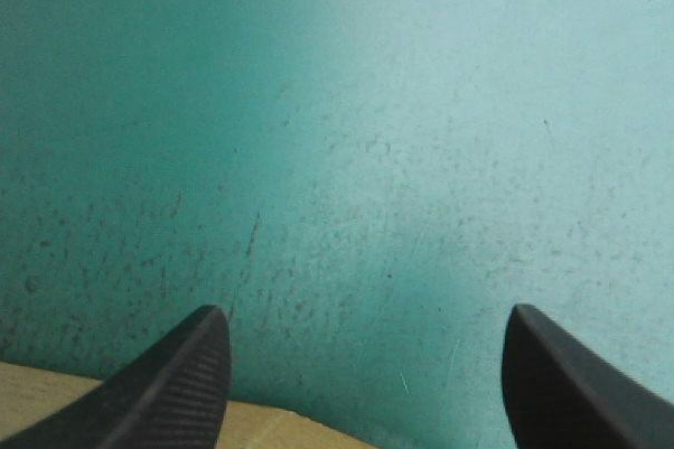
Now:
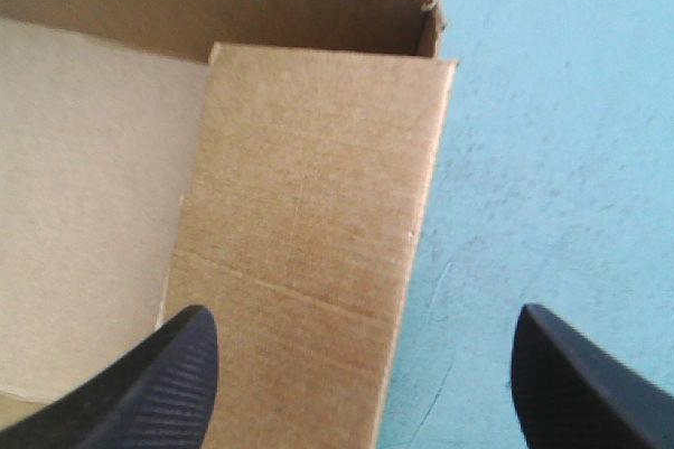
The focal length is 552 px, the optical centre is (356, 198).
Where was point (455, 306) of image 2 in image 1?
[472, 383]
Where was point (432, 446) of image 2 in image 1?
out of view
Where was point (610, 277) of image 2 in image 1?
[630, 331]
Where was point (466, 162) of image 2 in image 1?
[459, 237]
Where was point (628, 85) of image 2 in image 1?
[616, 129]
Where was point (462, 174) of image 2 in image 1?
[458, 249]
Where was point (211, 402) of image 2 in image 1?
on the gripper
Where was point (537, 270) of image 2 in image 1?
hidden
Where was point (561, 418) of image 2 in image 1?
on the gripper
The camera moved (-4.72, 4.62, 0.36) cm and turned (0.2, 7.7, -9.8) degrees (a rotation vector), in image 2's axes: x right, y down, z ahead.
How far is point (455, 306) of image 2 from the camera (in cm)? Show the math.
Match in image 1: (472, 383)
Lens distortion: small
Corrected for the turn = (472, 383) rotated by (-0.2, -7.7, 9.8) degrees = (364, 393)
Disparity in x = 364 - 455 = -91 px
Pixels from centre = 364 - 356 = 8 px
Depth = (focal length · move right - pixels from centre · move ahead) / disparity = (552 · (-4.72) - 8 · 0.36) / (-91) = (-2605.44 - 2.88) / (-91) = -2608.32 / (-91) = 28.7 cm
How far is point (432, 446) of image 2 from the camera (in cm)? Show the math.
Match in image 1: out of view, so can't triangulate
Depth by eye ≈ 28.1 cm
